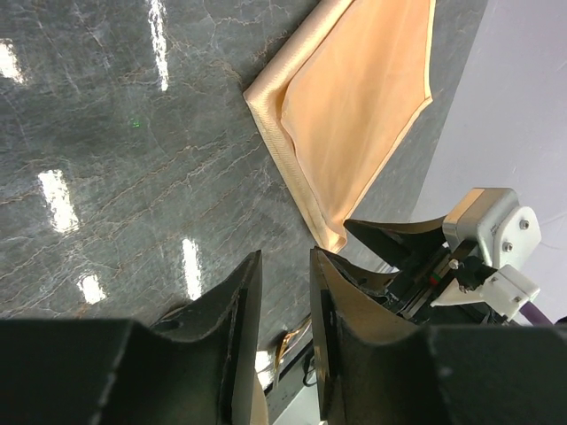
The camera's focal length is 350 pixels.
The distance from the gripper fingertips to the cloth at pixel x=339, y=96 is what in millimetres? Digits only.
183
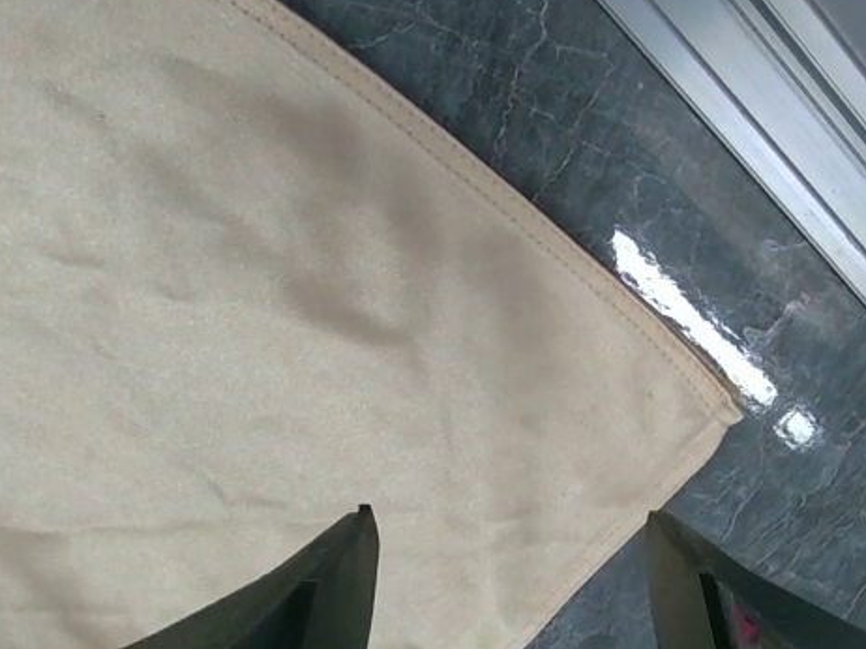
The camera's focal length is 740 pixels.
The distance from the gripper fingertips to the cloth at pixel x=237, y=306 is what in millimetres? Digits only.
115
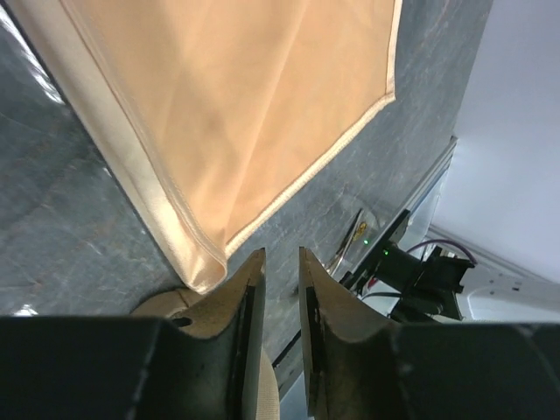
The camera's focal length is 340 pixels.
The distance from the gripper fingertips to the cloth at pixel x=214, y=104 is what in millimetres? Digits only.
81
